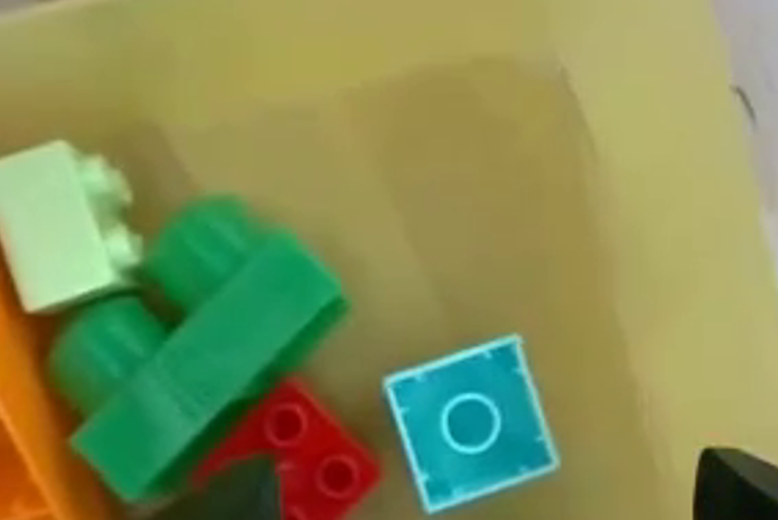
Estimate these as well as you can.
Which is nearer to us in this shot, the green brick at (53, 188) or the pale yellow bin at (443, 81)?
The green brick is in front.
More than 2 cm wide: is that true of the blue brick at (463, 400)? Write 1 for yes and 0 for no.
1
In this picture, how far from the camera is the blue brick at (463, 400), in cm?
Depth: 19.9 cm.
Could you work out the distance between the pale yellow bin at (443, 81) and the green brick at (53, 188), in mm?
Looks like 97 mm.
